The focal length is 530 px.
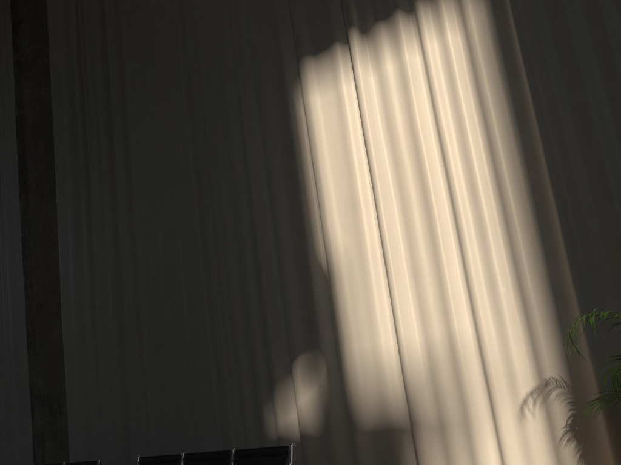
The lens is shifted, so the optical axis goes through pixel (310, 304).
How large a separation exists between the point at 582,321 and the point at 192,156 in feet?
14.1

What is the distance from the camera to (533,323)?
3928 millimetres

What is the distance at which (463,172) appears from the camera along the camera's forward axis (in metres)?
4.34

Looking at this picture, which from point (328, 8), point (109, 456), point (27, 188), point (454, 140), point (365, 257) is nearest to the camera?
point (454, 140)

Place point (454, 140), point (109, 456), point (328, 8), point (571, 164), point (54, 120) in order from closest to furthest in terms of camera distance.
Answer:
point (571, 164) < point (454, 140) < point (328, 8) < point (109, 456) < point (54, 120)

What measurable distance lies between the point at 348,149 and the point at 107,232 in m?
3.41

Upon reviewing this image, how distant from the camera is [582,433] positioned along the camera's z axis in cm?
379

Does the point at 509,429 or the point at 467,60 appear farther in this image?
the point at 467,60

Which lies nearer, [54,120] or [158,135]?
[158,135]

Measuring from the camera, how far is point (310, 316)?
501 cm

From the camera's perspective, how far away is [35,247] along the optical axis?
791 centimetres

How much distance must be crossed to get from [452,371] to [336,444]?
1254 millimetres

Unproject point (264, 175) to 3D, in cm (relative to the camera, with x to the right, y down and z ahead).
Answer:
(-48, -134, 554)

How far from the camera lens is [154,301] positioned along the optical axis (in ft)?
20.3

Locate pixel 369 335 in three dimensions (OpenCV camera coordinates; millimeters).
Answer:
(520, 270, 4687)

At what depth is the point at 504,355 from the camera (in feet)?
13.3

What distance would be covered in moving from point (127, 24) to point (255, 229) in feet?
12.0

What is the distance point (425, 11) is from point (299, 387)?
3509mm

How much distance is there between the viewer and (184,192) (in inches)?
238

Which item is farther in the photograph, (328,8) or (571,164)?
(328,8)

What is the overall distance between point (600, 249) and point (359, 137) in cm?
228

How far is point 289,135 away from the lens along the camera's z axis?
5275mm

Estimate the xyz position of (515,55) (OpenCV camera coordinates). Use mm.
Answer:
(1613, -1961, 4189)
